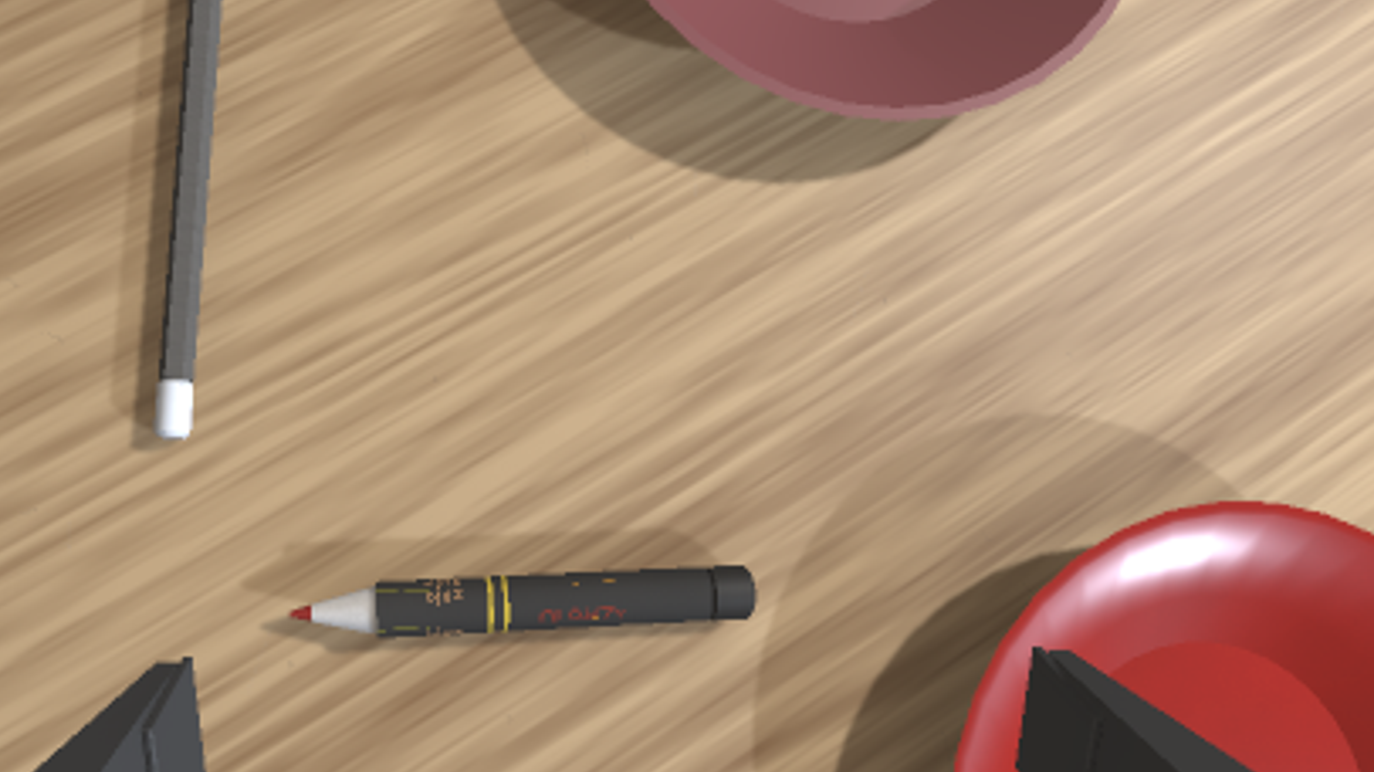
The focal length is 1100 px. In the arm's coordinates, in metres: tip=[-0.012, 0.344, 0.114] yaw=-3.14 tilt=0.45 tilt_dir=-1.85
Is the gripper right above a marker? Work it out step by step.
Marker: pixel (539, 601)
Spot straight below the gripper: (513, 641)
Error right in the picture: about 0.004 m
Error up in the picture: about 0.010 m
Picture right, in the arm's axes = (cos(yaw), sin(yaw)) = (cos(-3.14), sin(-3.14)) = (-1.000, -0.002)
Picture up, in the arm's axes = (-sin(yaw), cos(yaw)) = (0.002, -1.000)
Move = error right * picture right + error up * picture up = 0.004 * (-1.000, -0.002) + 0.010 * (0.002, -1.000) = (-0.004, -0.010) m
New position = tip + move = (-0.012, 0.344) + (-0.004, -0.010) = (-0.016, 0.334) m
Length of the move = sqrt((-0.004)^2 + (-0.010)^2) = 0.011 m
Lined up (within 0.02 m)? 0.011 < 0.02, so yes
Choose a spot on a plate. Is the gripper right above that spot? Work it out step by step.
Plate: pixel (1297, 702)
Spot straight below the gripper: (513, 641)
Error right in the picture: about 0.186 m
Error up in the picture: about -0.017 m
Picture right, in the arm's axes = (cos(yaw), sin(yaw)) = (cos(-3.14), sin(-3.14)) = (-1.000, -0.002)
Picture up, in the arm's axes = (-sin(yaw), cos(yaw)) = (0.002, -1.000)
Move = error right * picture right + error up * picture up = 0.186 * (-1.000, -0.002) + (-0.017) * (0.002, -1.000) = (-0.186, 0.017) m
New position = tip + move = (-0.012, 0.344) + (-0.186, 0.017) = (-0.198, 0.361) m
Length of the move = sqrt((-0.186)^2 + 0.017^2) = 0.187 m
Lined up (within 0.02 m)? 0.187 >= 0.02, so no
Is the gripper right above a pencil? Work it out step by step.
Pencil: pixel (191, 184)
Spot straight below the gripper: (513, 641)
Error right in the picture: about -0.070 m
Error up in the picture: about 0.098 m
Picture right, in the arm's axes = (cos(yaw), sin(yaw)) = (cos(-3.14), sin(-3.14)) = (-1.000, -0.002)
Picture up, in the arm's axes = (-sin(yaw), cos(yaw)) = (0.002, -1.000)
Move = error right * picture right + error up * picture up = -0.070 * (-1.000, -0.002) + 0.098 * (0.002, -1.000) = (0.070, -0.098) m
New position = tip + move = (-0.012, 0.344) + (0.070, -0.098) = (0.058, 0.246) m
Length of the move = sqrt(0.070^2 + (-0.098)^2) = 0.120 m
Lined up (within 0.02 m)? 0.120 >= 0.02, so no
